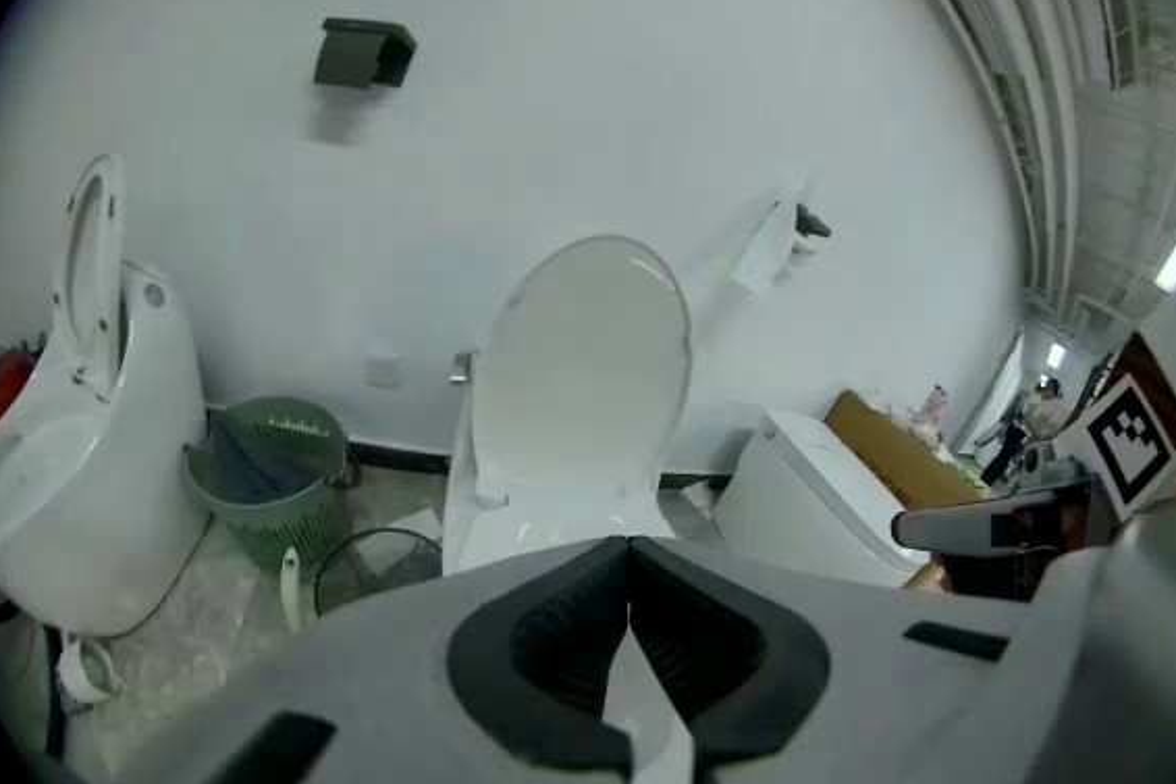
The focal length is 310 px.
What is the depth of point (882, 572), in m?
0.612
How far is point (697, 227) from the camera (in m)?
0.776
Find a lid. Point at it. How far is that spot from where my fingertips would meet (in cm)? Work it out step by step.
Where the fingertips would meet: at (646, 529), depth ≈ 11.0 cm
Lid: at (580, 377), depth ≈ 49.5 cm
Ahead = object depth − fingertip depth = 49.5 − 11.0 = 38.5 cm
Right of the fingertips ≈ -7.8 cm
Down from the fingertips ≈ -6.5 cm
Straight-line distance = √(ahead² + right² + down²) = √(38.5² + (-7.8)² + (-6.5)²) = 39.8 cm
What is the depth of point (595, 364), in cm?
49.7
